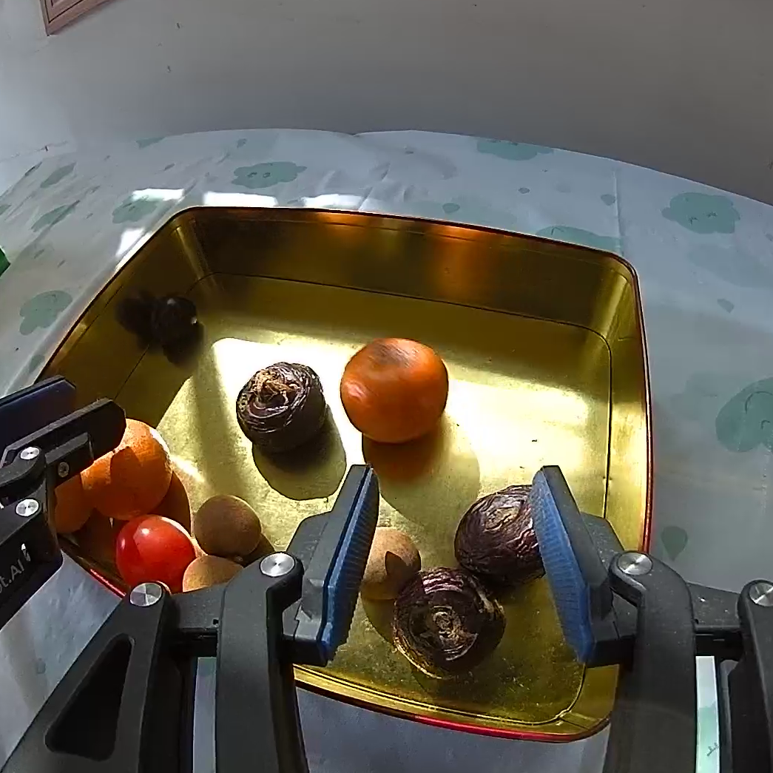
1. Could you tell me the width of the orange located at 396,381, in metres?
0.039 m
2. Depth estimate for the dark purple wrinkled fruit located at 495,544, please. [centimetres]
12.7 cm
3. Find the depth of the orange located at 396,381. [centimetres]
15.9 cm
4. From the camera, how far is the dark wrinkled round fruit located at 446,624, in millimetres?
116 mm
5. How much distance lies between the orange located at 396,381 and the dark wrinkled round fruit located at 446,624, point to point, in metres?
0.083 m
